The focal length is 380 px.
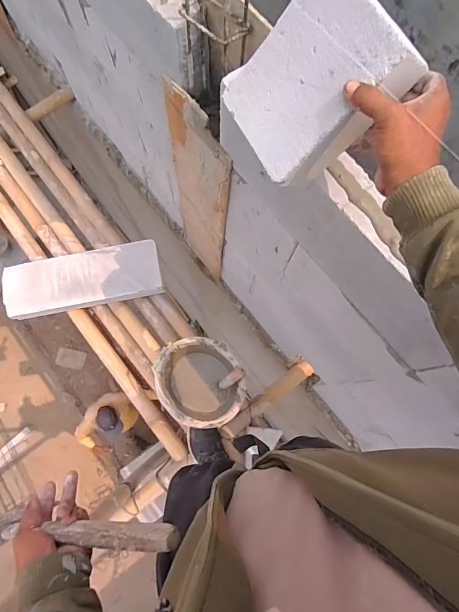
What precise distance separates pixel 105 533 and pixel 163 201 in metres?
1.35

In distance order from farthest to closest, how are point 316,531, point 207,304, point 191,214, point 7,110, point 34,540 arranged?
1. point 207,304
2. point 7,110
3. point 191,214
4. point 34,540
5. point 316,531

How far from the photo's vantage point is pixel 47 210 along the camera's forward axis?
158.1 centimetres

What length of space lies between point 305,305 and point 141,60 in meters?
0.71

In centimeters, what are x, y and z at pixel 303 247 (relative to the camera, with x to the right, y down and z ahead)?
(15.0, -12.0, 77.3)

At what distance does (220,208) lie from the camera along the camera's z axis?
3.376 feet

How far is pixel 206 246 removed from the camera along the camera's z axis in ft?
4.69

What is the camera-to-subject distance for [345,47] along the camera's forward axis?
16.09 inches

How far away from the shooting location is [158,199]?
1643mm

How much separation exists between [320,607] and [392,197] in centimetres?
35.8

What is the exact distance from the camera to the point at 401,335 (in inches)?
26.58

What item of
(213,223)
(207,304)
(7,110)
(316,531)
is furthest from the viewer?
(207,304)

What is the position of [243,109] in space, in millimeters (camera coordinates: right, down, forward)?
(19, -267, 508)

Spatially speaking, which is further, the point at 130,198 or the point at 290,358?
the point at 130,198

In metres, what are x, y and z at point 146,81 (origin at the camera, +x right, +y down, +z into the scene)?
(-0.211, -0.567, 0.937)

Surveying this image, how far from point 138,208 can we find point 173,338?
1.65 m

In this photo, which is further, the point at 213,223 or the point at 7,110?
the point at 7,110

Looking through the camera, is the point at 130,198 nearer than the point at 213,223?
No

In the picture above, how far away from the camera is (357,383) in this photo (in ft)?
3.46

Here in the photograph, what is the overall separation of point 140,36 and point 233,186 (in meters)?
0.36

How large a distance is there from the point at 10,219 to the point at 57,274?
382 mm

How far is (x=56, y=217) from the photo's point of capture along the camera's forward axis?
1572 millimetres

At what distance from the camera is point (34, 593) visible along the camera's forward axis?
0.43 m
